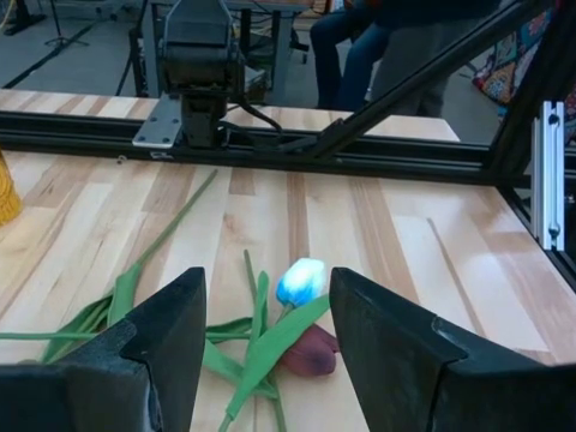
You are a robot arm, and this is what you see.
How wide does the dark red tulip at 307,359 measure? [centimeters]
3.0 centimeters.
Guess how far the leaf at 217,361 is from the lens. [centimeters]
26.1 centimeters.
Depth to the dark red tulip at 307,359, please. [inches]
10.1 inches.
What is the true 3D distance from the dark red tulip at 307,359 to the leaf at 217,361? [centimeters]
6.0 centimeters.
